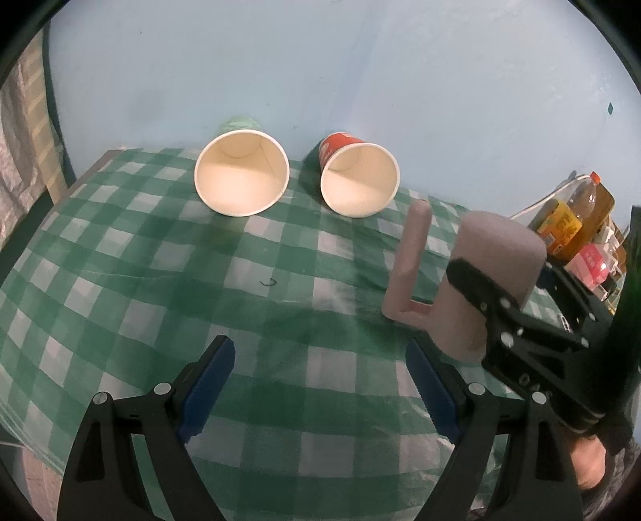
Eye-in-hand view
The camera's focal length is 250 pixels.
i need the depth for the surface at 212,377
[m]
about 0.084 m
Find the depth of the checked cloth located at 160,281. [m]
about 0.163 m
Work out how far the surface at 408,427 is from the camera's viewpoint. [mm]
about 142 mm
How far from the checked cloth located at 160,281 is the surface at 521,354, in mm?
about 228 mm
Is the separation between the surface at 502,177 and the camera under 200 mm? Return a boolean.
false
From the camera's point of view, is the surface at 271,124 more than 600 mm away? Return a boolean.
false
